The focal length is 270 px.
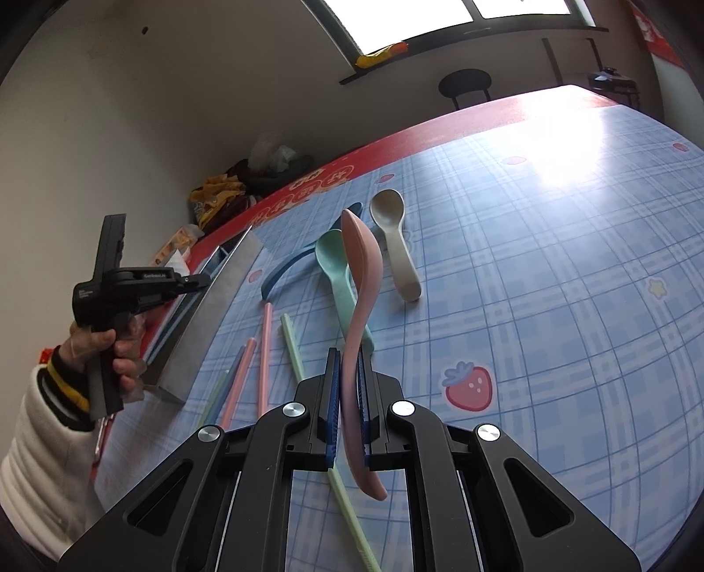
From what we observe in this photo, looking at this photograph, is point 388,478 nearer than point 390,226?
Yes

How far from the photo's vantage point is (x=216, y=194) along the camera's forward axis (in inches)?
41.04

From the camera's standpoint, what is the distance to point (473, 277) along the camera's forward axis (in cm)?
16.4

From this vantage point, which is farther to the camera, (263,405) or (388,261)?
(388,261)

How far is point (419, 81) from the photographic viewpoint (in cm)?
90.7

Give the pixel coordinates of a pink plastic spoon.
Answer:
[361, 273]

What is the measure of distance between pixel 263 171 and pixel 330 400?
1.24 metres

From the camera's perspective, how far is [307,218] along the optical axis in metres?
0.40

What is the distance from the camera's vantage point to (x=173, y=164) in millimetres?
981

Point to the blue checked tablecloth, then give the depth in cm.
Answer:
(572,273), 12.2 cm

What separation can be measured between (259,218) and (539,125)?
1.869 ft

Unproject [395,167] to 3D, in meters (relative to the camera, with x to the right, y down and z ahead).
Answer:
(0.071, -0.183, 0.368)

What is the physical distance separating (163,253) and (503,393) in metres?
0.99

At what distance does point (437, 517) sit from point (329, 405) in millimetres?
49

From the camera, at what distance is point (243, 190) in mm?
1061

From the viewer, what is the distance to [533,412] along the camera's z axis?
0.09 metres

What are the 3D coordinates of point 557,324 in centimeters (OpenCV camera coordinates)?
(11.1, 1.7, 11.1)

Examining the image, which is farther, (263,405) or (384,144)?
(384,144)

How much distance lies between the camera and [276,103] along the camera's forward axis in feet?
3.51
